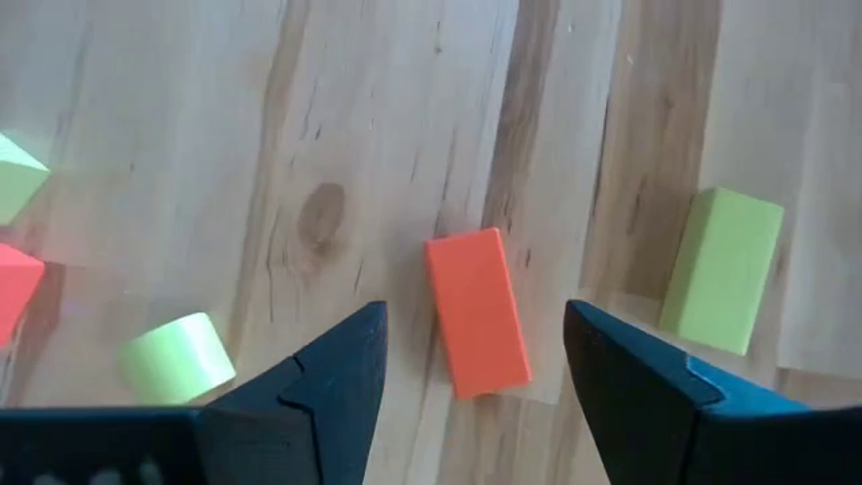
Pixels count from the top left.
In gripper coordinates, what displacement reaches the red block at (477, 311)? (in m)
right: 0.004 / down: 0.027 / forward: 0.051
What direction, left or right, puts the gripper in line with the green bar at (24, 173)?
left
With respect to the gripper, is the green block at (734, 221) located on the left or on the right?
right
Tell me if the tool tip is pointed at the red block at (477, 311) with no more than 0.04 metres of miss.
yes
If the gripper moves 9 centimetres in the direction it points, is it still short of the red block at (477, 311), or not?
no
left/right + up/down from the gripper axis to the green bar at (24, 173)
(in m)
left: 0.172 / up: 0.022
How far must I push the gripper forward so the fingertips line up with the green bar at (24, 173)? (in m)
0.071
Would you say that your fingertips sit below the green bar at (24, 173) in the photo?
yes
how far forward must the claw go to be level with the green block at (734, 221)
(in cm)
6.9
